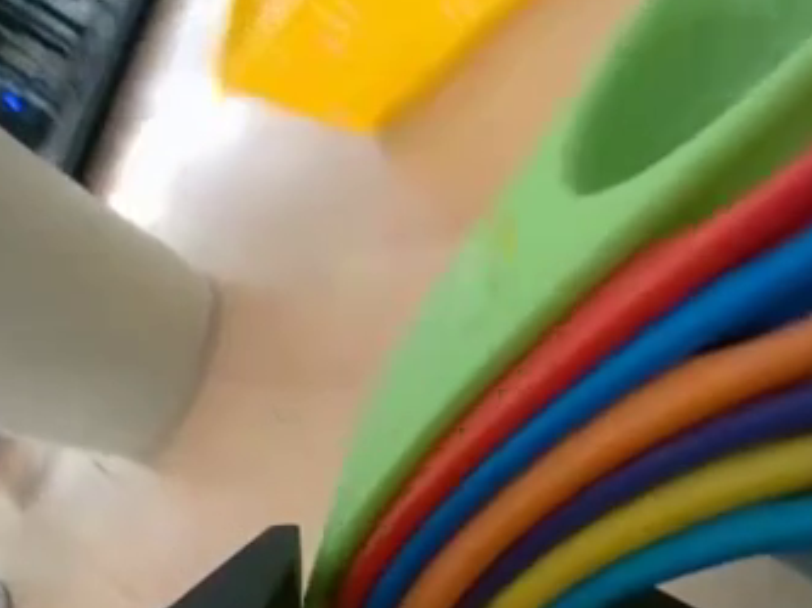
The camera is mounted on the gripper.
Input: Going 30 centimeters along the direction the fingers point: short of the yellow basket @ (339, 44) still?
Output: no
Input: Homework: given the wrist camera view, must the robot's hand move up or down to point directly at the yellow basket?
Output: up
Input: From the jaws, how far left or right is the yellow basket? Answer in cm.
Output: 1.3 centimeters left
